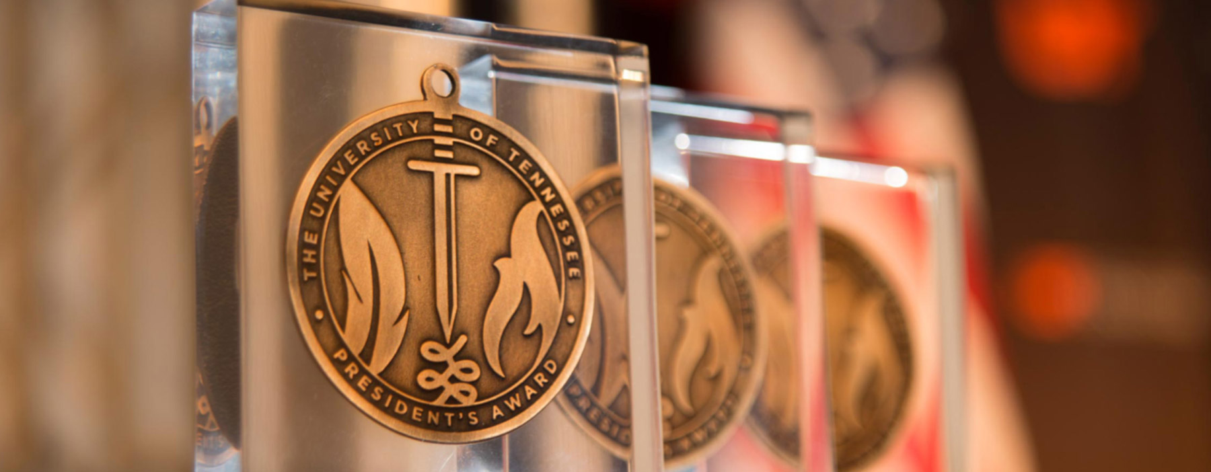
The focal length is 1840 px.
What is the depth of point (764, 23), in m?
0.601
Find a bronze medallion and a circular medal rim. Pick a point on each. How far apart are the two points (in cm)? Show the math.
Bronze medallion: at (440, 267), depth ~ 40.8 cm
Circular medal rim: at (304, 317), depth ~ 38.9 cm
Offset across the image ~ 2.9 cm
Depth offset = 40.8 - 38.9 = 1.9 cm
Straight-line distance = sqrt(offset across the image**2 + depth offset**2) = sqrt(2.9**2 + 1.9**2) = 3.5 cm
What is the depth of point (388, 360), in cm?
39.9
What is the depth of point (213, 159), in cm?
40.0
